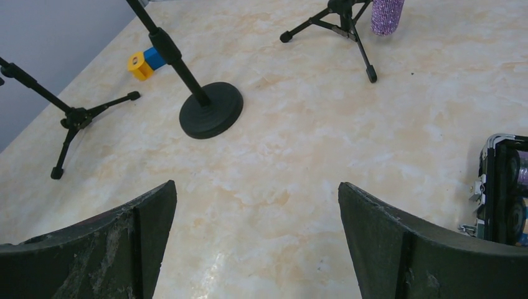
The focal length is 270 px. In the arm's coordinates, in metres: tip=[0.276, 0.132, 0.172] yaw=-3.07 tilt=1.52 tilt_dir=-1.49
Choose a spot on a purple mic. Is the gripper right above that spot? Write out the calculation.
Purple mic: at (383, 12)
Where the gripper would land: (309, 263)
Offset right in the image ≈ 0.142 m
Offset up in the image ≈ 0.278 m
Image right, in the arm's axes = (cos(yaw), sin(yaw)) = (cos(-3.07), sin(-3.07)) = (-0.997, -0.072)
Image up, in the arm's axes = (-sin(yaw), cos(yaw)) = (0.072, -0.997)
Move = offset right · image right + offset up · image up = 0.142 · (-0.997, -0.072) + 0.278 · (0.072, -0.997) = (-0.122, -0.287) m
Goal = tip + move = (0.276, 0.132) + (-0.122, -0.287) = (0.154, -0.155) m
Distance to move = √((-0.122)² + (-0.287)²) = 0.312 m
Lined up (within 0.02 m)? 0.312 ≥ 0.02, so no
